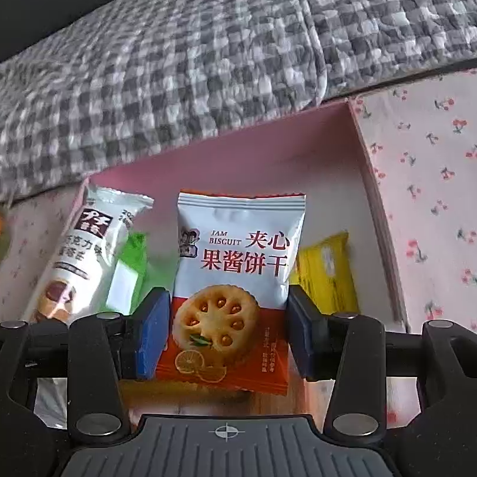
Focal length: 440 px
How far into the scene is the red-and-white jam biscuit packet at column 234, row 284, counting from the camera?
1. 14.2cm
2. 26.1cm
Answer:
1
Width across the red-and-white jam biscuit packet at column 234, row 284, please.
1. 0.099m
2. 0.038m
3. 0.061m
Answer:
2
